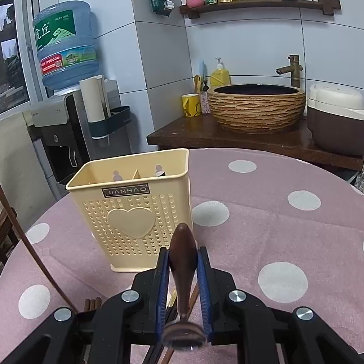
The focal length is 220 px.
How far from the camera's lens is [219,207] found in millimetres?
409

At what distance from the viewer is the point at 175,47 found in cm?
94.3

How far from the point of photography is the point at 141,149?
40.09 inches

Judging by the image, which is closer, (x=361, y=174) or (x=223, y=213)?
(x=223, y=213)

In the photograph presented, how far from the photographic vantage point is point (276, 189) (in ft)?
1.42

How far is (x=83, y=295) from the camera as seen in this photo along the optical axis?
0.27 m

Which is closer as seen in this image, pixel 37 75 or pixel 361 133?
pixel 361 133

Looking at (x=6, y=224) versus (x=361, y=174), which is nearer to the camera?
(x=6, y=224)

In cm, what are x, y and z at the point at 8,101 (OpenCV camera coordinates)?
(-83.0, -40.5, 77.4)

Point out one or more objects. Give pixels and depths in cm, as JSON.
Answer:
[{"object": "spoon", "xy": [182, 254], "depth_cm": 11.2}, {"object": "cream perforated utensil holder", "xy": [135, 210], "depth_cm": 24.2}, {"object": "pink dotted tablecloth", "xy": [308, 225], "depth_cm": 33.2}]

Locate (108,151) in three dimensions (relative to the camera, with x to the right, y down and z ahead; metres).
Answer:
(-0.317, -0.134, 0.918)

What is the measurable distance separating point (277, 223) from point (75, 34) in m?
0.93

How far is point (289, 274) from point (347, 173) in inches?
19.89

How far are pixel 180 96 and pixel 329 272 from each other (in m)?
1.00

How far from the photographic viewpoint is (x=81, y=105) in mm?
741

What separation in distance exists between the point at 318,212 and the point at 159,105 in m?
0.77

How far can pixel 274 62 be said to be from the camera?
87.5 centimetres

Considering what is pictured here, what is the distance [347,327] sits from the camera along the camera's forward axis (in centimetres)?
16.5
